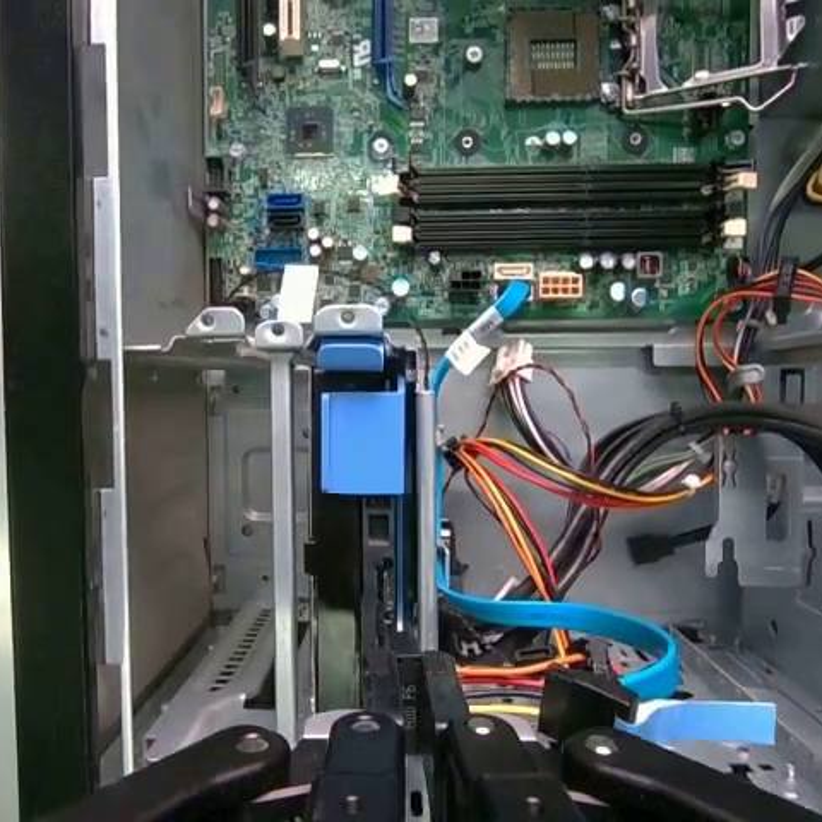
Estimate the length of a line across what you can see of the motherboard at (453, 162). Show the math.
True span ≈ 23.9 cm
Opposite edges: (208, 162), (747, 162)
Span in pixels = 747 - 208 = 539 px
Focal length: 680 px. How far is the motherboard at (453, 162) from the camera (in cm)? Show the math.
Distance from the camera = focal length · true span / span in pixels = 680 · 23.9 / 539 = 30.2 cm
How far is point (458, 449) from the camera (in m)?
0.289
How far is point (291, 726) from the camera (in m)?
0.182
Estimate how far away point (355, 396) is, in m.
0.174
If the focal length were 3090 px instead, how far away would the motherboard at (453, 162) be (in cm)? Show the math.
Distance from the camera = focal length · true span / span in pixels = 3090 · 23.9 / 539 = 137.0 cm
